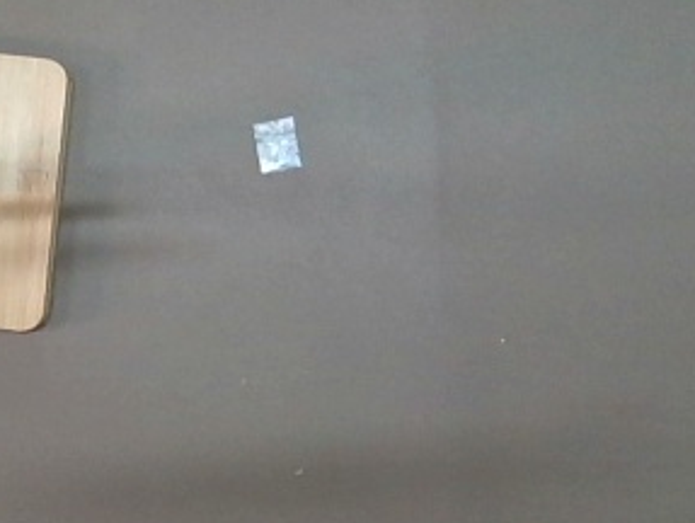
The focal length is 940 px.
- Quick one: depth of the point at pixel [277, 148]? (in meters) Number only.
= 0.561
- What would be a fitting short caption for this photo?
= Sparse grey tabletop scene
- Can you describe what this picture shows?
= A plain grey surface holds a small, shiny, bluish-white square, with the rounded end of a wooden board at the left edge and a few tiny specks lower down.
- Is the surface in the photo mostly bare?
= Yes, mostly bare
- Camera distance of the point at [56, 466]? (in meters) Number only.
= 0.552
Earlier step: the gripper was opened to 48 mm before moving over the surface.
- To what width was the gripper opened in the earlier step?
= The gripper was opened to 48 mm.
